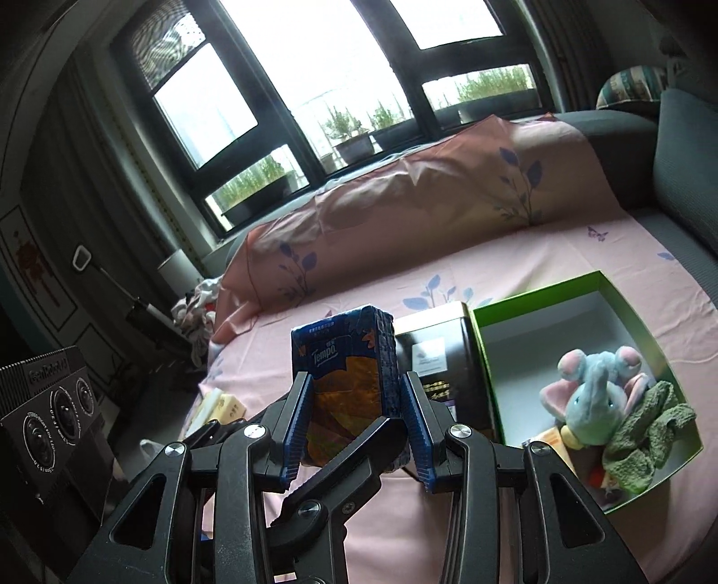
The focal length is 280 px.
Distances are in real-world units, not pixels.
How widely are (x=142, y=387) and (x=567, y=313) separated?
2633 millimetres

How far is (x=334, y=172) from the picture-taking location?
1.244 meters

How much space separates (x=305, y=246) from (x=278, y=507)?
568 mm

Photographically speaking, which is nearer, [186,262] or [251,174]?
[186,262]

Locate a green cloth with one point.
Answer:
(646, 440)

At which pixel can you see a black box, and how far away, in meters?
(438, 364), 0.226 meters

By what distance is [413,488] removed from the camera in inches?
10.08

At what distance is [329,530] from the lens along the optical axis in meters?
0.061

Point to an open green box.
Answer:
[628,310]

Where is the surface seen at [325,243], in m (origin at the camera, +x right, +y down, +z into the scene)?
(-0.075, -0.154, 0.654)

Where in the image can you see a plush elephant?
[593, 395]

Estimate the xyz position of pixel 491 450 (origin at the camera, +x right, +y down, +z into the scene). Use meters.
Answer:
(0.039, 0.042, 0.066)

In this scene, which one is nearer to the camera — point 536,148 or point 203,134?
point 536,148

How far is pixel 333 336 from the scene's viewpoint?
119 millimetres

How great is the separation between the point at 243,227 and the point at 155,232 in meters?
0.494

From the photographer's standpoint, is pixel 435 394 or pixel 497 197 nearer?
pixel 435 394

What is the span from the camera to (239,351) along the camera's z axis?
0.642m

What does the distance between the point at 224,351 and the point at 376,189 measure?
568mm

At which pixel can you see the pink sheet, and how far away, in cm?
(516,279), 40.5 cm

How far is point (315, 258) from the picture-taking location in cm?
67.8

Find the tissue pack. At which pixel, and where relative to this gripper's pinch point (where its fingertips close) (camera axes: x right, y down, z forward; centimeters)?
(348, 382), offset (-0.5, -0.6, -1.8)

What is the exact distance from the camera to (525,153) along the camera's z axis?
0.443m

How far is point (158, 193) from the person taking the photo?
43.10 inches
